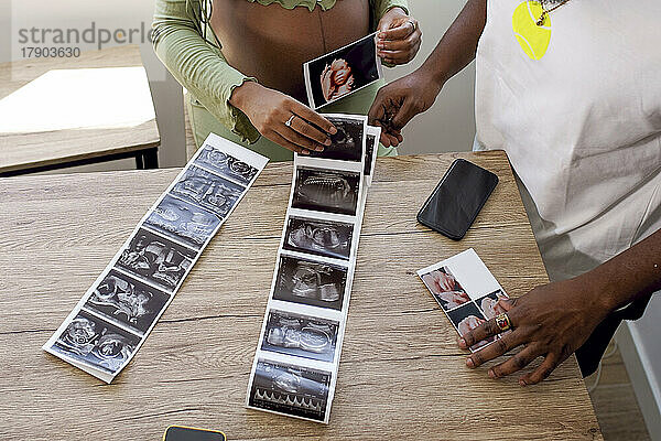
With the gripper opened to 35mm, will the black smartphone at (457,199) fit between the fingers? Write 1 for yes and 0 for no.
0
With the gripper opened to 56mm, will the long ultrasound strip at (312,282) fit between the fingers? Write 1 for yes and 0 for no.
0
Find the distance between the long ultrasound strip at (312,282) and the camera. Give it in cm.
roughly 173cm
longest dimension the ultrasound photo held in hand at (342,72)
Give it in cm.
roughly 14cm
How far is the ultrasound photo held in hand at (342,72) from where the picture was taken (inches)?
roughly 80in
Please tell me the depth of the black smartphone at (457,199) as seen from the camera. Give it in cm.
roughly 183cm
